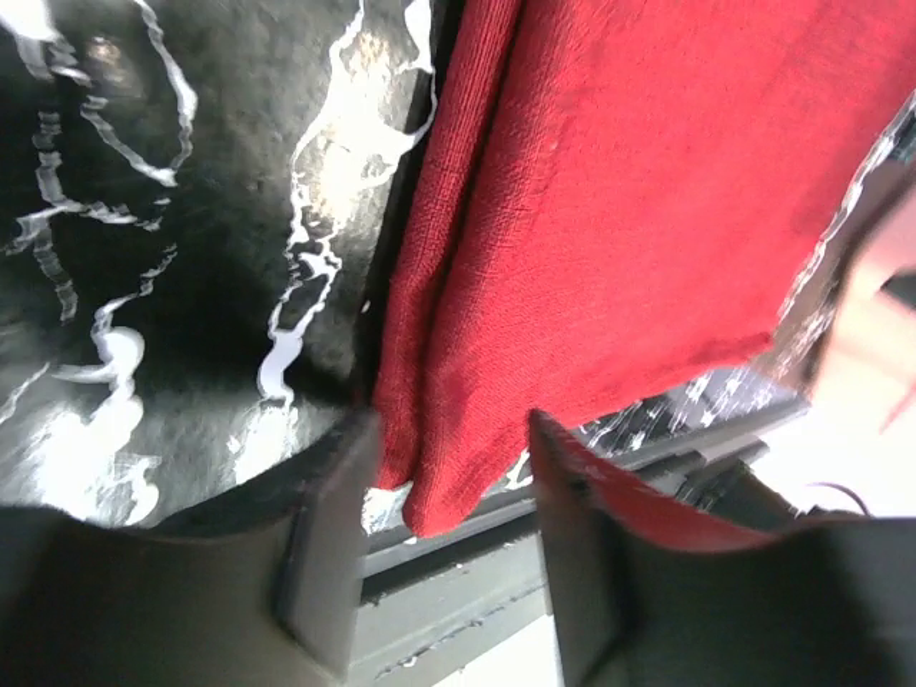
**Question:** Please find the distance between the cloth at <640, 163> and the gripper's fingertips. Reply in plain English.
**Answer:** Straight-line range from the fingertips to the cloth at <640, 163>: 3.7 inches.

